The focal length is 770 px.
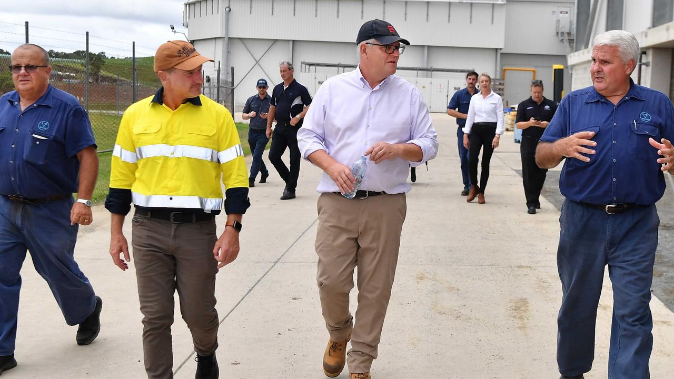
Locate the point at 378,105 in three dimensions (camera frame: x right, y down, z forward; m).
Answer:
(0.25, -0.50, 4.60)

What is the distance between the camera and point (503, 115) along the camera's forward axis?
1143 cm

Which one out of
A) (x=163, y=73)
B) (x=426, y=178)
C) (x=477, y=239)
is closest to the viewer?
(x=163, y=73)

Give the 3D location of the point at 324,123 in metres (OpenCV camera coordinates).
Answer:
(-0.08, -0.40, 4.68)

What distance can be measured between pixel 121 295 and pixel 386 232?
9.59ft

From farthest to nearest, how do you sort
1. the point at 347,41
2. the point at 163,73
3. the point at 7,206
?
1. the point at 347,41
2. the point at 7,206
3. the point at 163,73

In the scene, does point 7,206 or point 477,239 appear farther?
point 477,239

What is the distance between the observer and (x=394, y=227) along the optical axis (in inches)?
182

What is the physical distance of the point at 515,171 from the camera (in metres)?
16.2

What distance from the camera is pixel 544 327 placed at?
5750 mm

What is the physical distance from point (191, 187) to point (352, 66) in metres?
46.3

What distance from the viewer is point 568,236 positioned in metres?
4.39

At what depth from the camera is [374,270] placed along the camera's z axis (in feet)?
15.1

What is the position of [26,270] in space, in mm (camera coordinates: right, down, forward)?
(-2964, 775, 7301)

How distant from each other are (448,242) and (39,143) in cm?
519

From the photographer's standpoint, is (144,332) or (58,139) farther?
(58,139)

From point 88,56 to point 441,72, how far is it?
3826 cm

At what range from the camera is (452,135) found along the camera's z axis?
28828 mm

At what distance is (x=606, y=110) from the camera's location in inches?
166

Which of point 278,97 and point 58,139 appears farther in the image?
point 278,97

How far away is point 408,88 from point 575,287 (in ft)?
5.05

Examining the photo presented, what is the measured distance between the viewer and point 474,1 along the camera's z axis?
2031 inches

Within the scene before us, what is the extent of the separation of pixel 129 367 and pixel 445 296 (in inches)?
112
